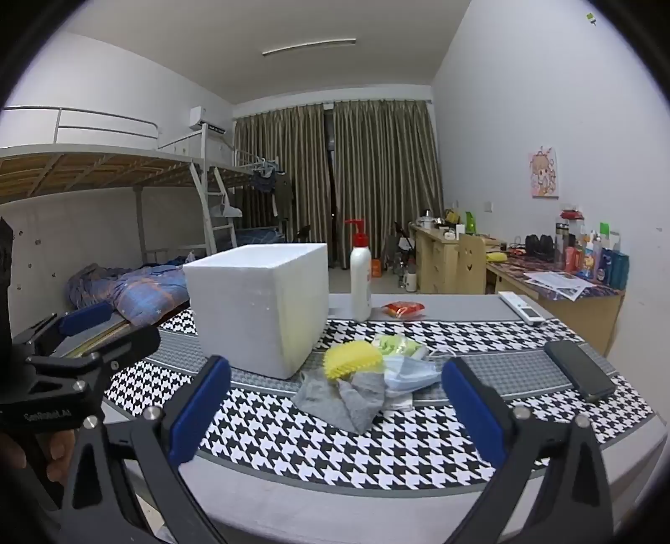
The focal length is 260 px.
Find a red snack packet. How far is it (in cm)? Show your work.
Pixel: (404, 309)
Opposite edges: (383, 309), (423, 309)
Apparent size = 423 - 383 = 40 px
Actual size ~ 8.5 cm
Distance from the camera = focal length * actual size / apparent size = 260 * 8.5 / 40 = 55.2 cm
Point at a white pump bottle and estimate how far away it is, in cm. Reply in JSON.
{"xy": [361, 279], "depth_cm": 48.5}
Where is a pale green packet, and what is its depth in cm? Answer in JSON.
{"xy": [395, 345], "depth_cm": 35.9}
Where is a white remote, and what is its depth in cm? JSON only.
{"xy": [521, 307], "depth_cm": 46.8}
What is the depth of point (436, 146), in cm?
339.8
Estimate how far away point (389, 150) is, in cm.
348.4
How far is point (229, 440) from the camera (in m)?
0.224
